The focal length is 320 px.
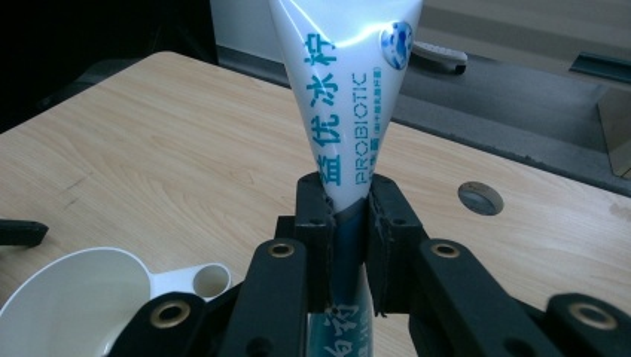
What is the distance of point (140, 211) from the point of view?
1.072 ft

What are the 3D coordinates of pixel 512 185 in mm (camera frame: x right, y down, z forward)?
(233, 7, 377)

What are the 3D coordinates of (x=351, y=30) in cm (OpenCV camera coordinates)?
(0.9, -3.6, 7.8)

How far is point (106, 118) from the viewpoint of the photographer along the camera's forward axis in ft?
1.400

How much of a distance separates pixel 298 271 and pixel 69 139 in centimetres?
45.0

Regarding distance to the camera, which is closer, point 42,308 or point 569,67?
point 42,308

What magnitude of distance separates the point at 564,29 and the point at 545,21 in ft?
0.209

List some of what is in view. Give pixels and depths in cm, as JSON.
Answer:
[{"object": "white toothpaste tube", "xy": [343, 97], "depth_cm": 8.2}]

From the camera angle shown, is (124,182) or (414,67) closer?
(124,182)

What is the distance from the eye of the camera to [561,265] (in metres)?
0.308

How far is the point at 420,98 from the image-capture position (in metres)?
1.556

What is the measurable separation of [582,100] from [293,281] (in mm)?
2112

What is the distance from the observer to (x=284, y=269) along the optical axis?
65 millimetres

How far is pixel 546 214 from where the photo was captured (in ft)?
1.148

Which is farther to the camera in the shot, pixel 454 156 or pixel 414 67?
pixel 414 67

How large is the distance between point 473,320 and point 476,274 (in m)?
0.013

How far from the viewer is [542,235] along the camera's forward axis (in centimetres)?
33.0

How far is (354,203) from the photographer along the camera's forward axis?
0.091m
